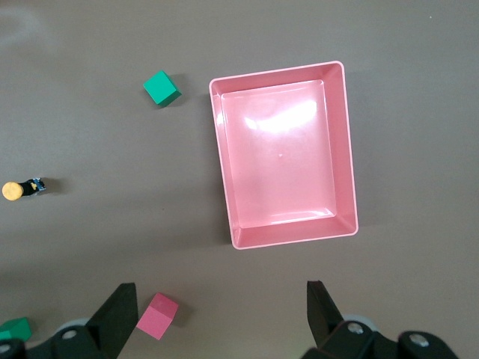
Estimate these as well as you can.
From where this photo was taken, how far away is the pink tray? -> approximately 24.2 inches
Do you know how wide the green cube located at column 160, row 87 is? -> approximately 2.0 inches
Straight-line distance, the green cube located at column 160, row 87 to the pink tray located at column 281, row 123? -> approximately 10.1 inches
